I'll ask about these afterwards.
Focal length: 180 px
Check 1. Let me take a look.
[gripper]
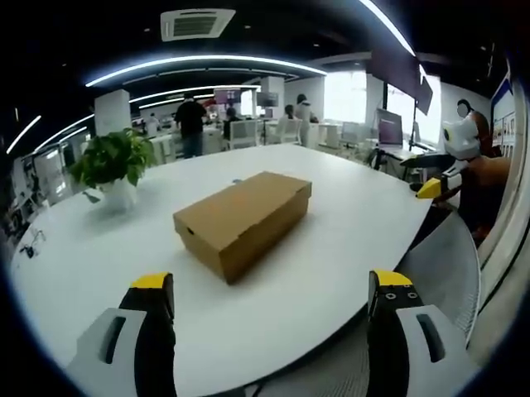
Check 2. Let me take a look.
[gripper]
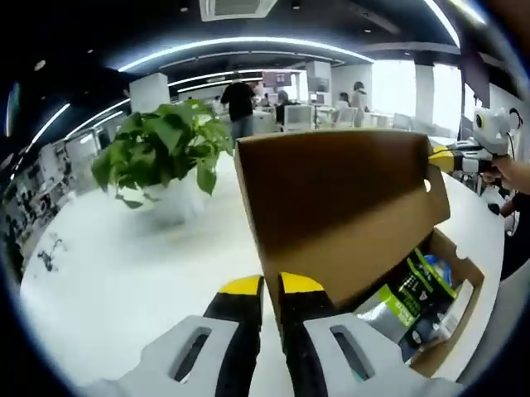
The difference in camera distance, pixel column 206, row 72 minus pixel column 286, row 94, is 2109 mm.
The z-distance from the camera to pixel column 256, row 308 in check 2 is 70 mm.
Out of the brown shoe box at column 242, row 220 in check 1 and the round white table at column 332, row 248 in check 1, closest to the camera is the brown shoe box.
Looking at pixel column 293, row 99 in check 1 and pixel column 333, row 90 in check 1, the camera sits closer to pixel column 333, row 90 in check 1.
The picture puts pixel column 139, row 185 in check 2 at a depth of 278 mm.
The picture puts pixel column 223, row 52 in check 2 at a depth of 3399 mm.
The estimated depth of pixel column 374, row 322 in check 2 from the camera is 141 mm.
